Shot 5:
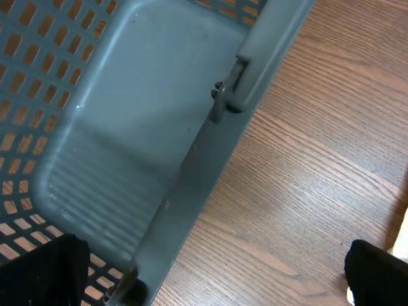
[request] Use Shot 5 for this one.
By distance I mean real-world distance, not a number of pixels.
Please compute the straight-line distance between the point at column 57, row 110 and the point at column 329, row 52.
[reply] 38 centimetres
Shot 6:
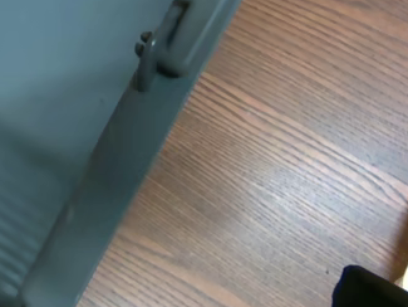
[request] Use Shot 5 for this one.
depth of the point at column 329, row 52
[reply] 36 centimetres
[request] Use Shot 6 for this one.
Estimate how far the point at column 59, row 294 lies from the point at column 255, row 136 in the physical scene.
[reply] 29 centimetres
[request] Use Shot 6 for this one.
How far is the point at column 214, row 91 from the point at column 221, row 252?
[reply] 15 centimetres
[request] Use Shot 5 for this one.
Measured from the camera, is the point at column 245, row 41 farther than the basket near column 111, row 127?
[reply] No
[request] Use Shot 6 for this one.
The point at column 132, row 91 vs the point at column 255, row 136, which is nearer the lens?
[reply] The point at column 132, row 91
